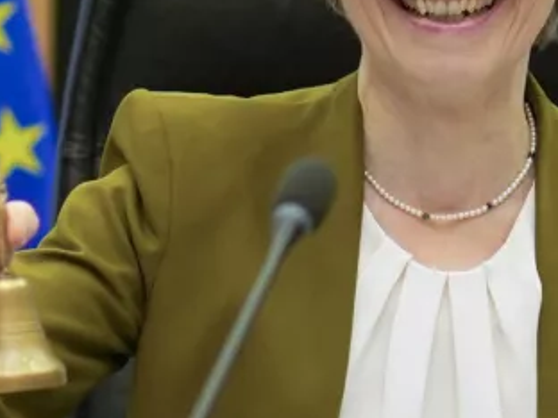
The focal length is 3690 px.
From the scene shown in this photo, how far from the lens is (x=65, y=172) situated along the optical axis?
2.94m

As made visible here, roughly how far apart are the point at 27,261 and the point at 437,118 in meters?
0.37

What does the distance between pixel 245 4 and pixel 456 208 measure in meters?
0.27

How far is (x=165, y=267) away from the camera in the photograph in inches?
108

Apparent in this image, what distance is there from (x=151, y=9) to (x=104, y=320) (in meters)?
0.37

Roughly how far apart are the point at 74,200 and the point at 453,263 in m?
0.30

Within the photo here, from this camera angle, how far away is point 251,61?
9.96 feet

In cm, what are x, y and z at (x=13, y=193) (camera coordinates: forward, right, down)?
(471, -34, -2)

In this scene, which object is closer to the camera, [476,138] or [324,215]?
[324,215]

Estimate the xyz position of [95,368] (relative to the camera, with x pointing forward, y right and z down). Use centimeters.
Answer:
(265, -13, 11)

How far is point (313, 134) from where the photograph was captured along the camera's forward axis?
2.84 metres

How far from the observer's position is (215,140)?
2814 millimetres

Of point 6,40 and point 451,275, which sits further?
point 6,40

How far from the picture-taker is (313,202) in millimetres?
1896

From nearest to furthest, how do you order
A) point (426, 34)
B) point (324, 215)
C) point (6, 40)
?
point (324, 215) → point (426, 34) → point (6, 40)

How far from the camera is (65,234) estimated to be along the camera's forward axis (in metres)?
2.70

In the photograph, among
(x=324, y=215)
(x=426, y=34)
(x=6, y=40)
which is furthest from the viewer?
(x=6, y=40)

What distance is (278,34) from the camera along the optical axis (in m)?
3.05

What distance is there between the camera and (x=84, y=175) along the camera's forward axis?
9.70 feet

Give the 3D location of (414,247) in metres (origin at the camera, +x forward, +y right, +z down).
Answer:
(2.82, 0.10, 0.03)

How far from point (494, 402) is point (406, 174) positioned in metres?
0.24

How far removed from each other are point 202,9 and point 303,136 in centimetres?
19
